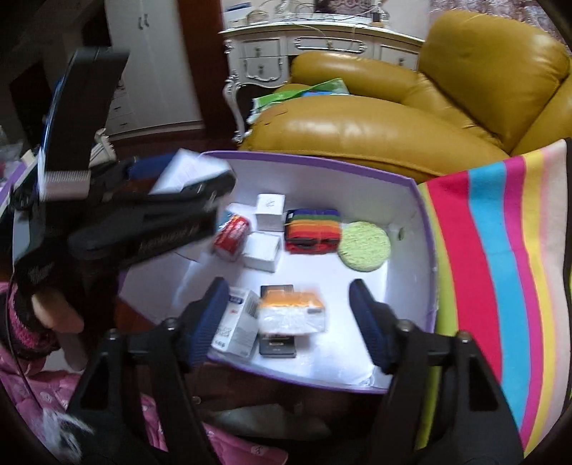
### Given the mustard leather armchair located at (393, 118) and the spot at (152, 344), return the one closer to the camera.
the spot at (152, 344)

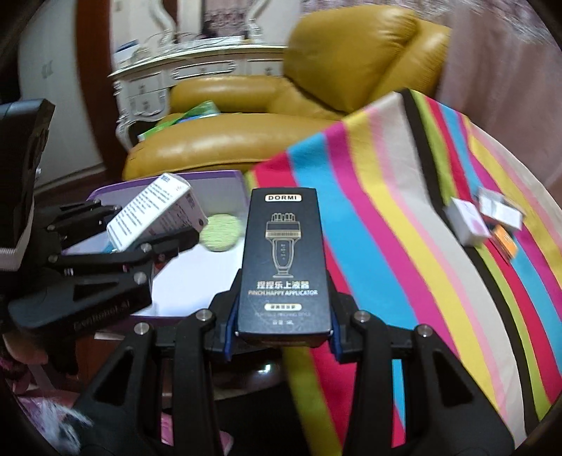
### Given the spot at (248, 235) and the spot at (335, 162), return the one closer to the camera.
the spot at (248, 235)

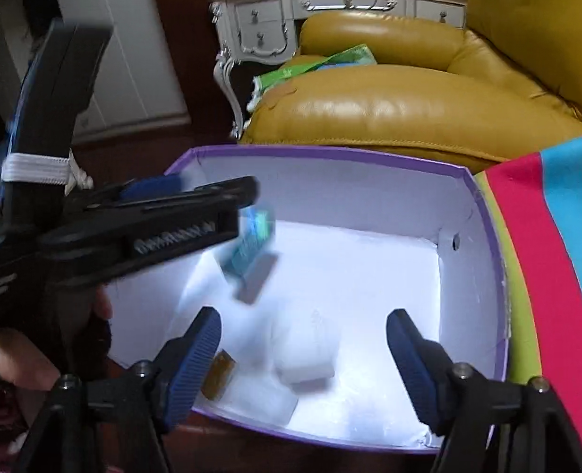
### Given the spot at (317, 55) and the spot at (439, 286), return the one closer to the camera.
the spot at (439, 286)

